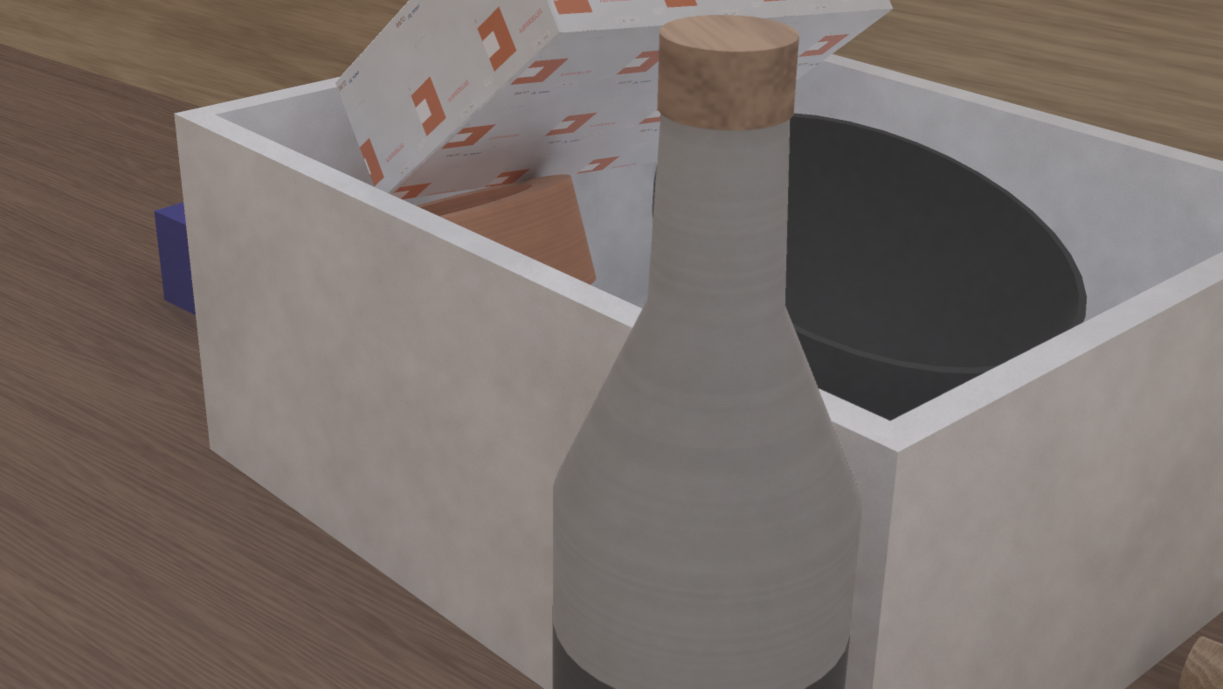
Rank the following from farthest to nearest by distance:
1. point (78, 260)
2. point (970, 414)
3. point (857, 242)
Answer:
1. point (78, 260)
2. point (857, 242)
3. point (970, 414)

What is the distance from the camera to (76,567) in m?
0.689

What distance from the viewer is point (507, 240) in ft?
2.238

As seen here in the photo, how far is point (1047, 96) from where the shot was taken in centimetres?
88.1

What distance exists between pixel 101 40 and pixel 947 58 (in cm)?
83.5

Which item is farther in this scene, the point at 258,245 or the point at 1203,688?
the point at 258,245

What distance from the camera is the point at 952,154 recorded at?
2.488ft

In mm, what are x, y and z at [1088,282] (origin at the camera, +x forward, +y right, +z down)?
(723, 216, -28)

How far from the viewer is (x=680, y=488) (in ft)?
1.181

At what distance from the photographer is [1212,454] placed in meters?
0.607

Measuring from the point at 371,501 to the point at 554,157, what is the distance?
184mm

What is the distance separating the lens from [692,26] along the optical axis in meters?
0.348

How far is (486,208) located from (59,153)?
60.4 cm

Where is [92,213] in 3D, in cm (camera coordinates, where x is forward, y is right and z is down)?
(105.8, -34.3, -8.6)

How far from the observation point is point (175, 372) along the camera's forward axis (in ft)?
2.801

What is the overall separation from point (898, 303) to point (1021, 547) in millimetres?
144

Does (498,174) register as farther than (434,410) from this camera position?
Yes

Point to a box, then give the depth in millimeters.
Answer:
[537, 84], 643 millimeters
